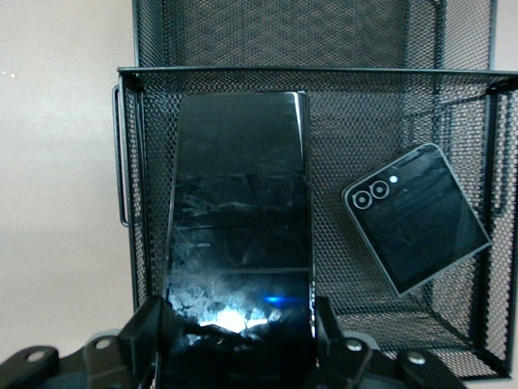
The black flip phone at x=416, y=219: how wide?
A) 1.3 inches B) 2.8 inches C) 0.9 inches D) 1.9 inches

B

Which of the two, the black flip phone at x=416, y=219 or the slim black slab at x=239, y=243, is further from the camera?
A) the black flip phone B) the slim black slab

A

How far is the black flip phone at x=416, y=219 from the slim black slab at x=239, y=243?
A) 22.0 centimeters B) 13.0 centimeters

B

